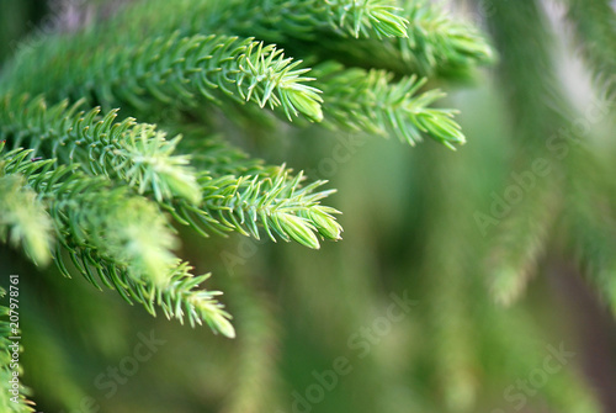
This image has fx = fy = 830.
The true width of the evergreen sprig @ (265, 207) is 22 millimetres.
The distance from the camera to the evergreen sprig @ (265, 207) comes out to 259 millimetres.
